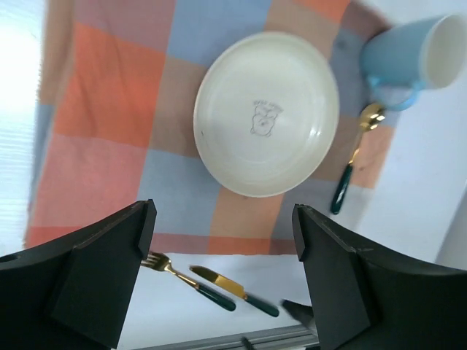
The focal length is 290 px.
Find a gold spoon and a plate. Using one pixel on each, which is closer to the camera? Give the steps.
Gold spoon: at (372, 116), depth ≈ 42.5 cm
Plate: at (266, 117), depth ≈ 37.1 cm
Comparison: 37.1 < 42.5
Closer to the camera: plate
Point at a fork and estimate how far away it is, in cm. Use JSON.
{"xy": [157, 262], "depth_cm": 37.9}
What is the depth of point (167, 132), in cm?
33.0
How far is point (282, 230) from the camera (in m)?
0.442
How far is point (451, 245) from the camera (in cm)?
66.6
